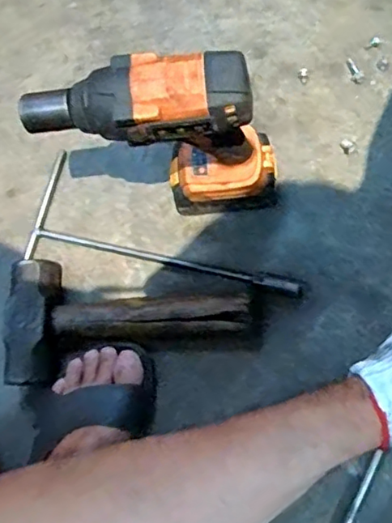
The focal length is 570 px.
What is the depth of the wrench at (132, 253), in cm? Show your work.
Edge pixels: (23, 251), (304, 289)
Physical span across the line of sight: about 30.6 cm
Apparent span = sqrt((304 - 23)^2 + (289 - 251)^2) = 284 px
Distance = focal length * physical span / apparent span = 570 * 30.6 / 284 = 61.4 cm
